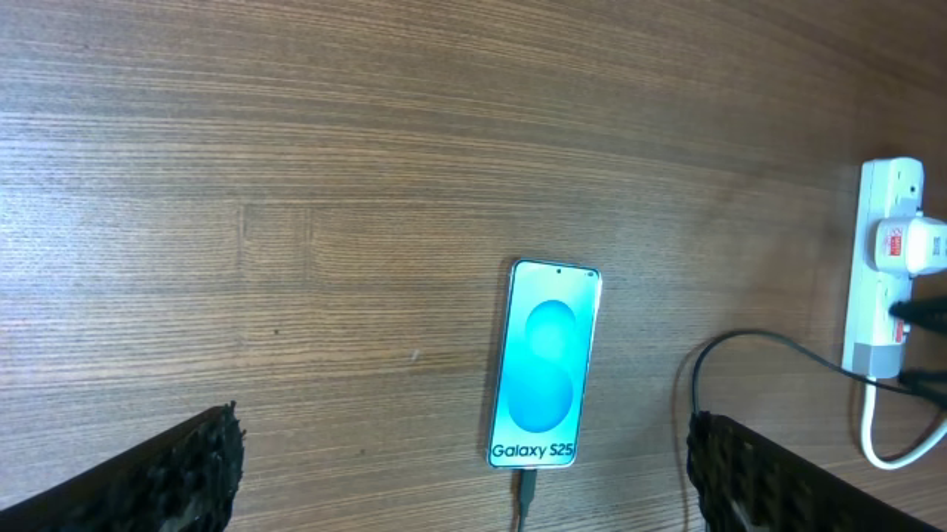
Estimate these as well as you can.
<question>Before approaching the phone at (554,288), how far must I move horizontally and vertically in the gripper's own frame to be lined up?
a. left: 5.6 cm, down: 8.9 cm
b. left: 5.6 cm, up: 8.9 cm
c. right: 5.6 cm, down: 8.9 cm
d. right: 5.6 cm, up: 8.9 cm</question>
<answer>c</answer>
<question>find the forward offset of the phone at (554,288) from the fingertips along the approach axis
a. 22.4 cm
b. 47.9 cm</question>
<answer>a</answer>
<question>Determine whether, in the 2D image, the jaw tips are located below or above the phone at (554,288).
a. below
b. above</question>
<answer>a</answer>
